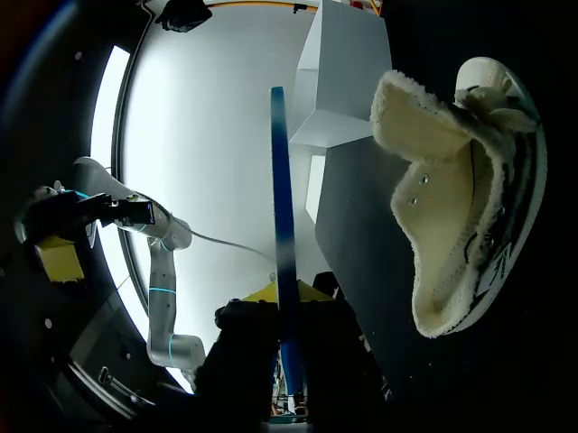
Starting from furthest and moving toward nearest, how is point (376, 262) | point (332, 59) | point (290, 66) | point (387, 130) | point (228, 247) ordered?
point (228, 247)
point (290, 66)
point (376, 262)
point (332, 59)
point (387, 130)

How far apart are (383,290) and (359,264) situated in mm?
97

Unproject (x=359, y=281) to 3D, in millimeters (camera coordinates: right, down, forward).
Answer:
(144, 138, 355)

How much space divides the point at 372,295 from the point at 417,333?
0.437ft

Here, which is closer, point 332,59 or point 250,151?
point 332,59

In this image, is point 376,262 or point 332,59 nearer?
point 332,59

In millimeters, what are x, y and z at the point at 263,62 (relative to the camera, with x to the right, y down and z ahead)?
(-220, -1269, 1197)

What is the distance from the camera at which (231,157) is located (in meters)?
1.464

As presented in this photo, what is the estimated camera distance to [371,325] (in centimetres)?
28.1

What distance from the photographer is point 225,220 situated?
1632mm

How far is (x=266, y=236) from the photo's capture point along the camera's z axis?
172.2cm

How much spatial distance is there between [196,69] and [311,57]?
1374mm

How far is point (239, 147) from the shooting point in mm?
1443

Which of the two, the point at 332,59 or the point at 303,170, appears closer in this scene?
the point at 332,59

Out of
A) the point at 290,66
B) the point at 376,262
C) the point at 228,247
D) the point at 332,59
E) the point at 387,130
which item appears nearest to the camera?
the point at 387,130

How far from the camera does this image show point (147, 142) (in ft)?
4.283

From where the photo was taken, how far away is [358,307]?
340 millimetres

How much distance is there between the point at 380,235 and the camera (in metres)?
0.302

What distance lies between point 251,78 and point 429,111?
1.617 metres

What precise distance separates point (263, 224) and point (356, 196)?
1.335m

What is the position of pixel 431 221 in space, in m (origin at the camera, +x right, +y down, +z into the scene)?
(0.115, 0.005, 0.123)

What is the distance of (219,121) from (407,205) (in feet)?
5.198

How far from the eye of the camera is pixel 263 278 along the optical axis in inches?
72.98
